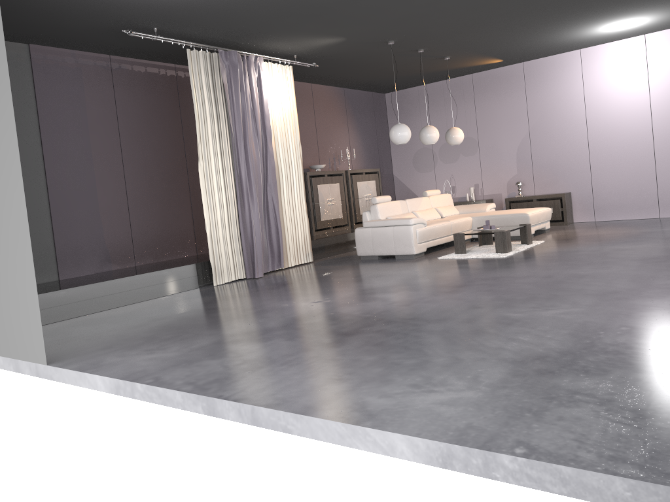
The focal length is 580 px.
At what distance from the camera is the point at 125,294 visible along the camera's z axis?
6.19 m

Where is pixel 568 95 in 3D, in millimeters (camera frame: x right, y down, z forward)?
(4102, -2229, 10192)

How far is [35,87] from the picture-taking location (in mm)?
6564

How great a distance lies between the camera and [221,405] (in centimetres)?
283

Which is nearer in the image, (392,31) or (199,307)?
(199,307)

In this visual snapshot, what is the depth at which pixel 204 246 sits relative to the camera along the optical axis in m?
8.35

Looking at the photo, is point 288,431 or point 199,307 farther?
point 199,307

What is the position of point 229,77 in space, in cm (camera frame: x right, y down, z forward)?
(-130, -180, 718)

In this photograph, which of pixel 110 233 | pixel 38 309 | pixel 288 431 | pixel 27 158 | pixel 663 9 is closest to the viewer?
pixel 288 431

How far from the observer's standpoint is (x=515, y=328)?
356 centimetres

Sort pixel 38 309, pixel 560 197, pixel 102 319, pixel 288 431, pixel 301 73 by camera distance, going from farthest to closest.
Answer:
1. pixel 560 197
2. pixel 301 73
3. pixel 102 319
4. pixel 38 309
5. pixel 288 431

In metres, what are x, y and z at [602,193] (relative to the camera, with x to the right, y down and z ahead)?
(4.62, -0.51, 10.01)

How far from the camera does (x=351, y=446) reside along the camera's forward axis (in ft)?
7.72

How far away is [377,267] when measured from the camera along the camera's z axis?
7167 mm

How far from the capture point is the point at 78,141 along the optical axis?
6.94 m

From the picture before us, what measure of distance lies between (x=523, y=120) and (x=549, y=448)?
31.3ft

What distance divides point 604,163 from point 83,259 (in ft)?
27.3

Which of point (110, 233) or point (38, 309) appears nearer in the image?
point (38, 309)

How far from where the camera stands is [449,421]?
227cm

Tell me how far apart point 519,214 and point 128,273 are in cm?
543

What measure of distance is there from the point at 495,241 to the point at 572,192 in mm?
3952

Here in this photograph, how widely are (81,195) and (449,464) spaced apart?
606 cm

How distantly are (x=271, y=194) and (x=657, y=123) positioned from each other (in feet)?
21.1
